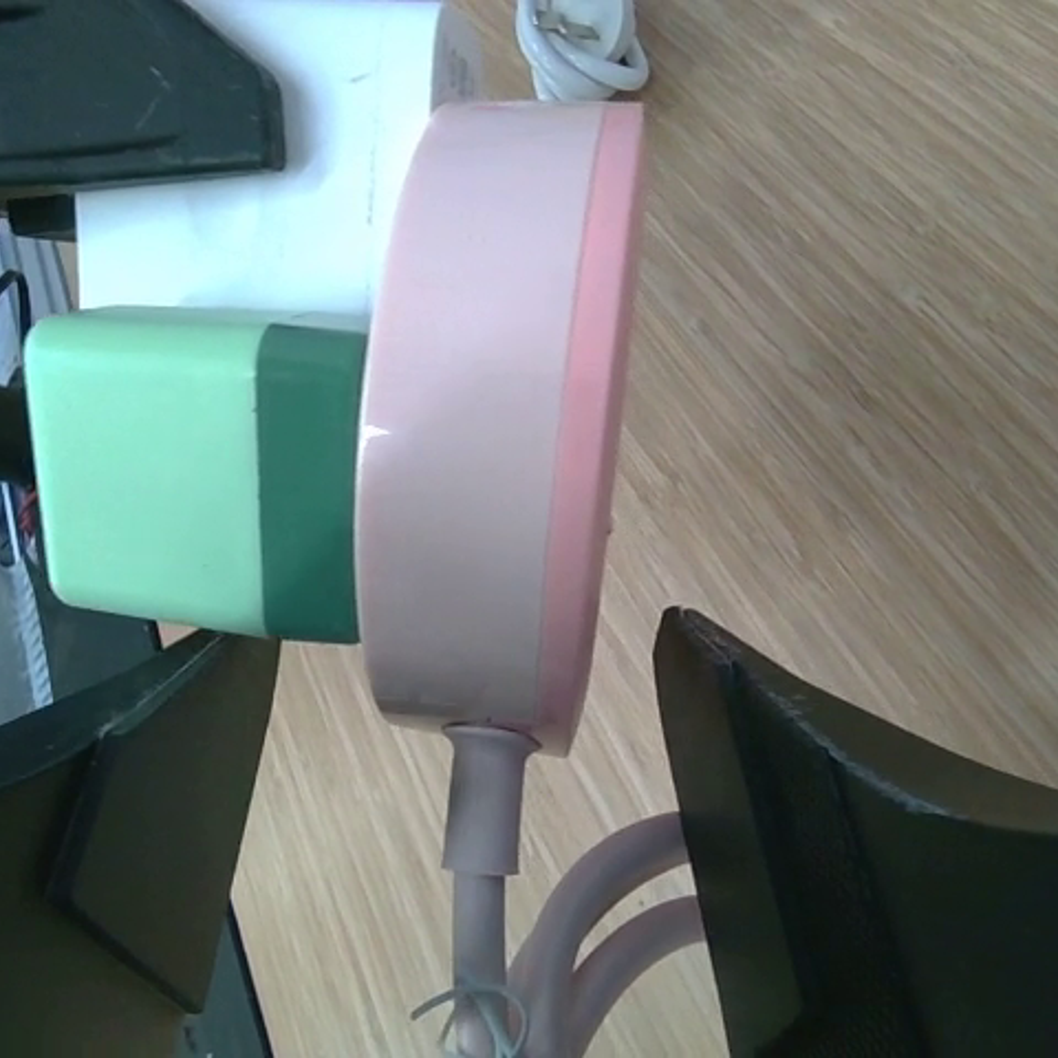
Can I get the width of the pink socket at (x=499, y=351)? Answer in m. About 0.029 meters.
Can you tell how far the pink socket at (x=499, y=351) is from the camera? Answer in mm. About 97 millimeters.
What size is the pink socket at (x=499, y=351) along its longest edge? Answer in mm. About 79 millimeters.
